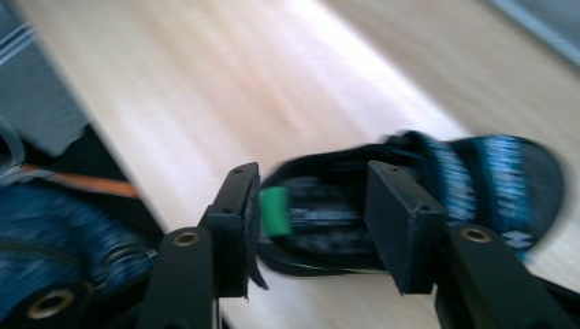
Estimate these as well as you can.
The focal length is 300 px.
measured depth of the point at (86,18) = 27 cm.
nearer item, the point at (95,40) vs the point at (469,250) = The point at (469,250).
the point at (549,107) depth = 21 cm.
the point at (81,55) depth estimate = 26 cm.
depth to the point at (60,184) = 24 cm.
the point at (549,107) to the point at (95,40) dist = 37 cm.
